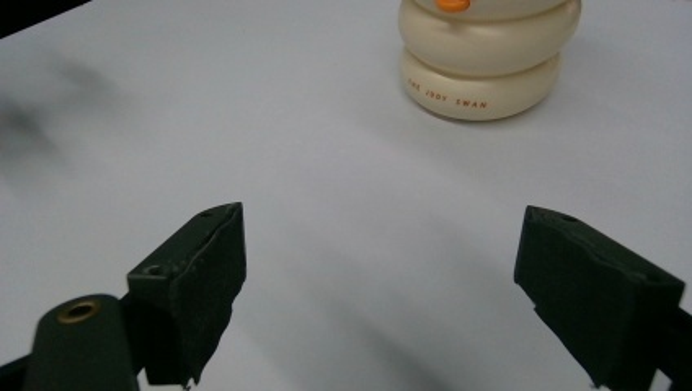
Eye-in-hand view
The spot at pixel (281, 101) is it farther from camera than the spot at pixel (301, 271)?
yes
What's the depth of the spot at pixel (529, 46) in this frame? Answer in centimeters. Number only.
18.1
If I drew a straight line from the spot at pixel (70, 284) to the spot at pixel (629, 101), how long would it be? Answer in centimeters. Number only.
34.6
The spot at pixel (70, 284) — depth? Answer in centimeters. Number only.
19.5
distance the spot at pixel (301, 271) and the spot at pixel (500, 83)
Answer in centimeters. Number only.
15.0
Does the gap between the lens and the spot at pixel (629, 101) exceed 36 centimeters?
no
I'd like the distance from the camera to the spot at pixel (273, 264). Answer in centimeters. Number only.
18.3
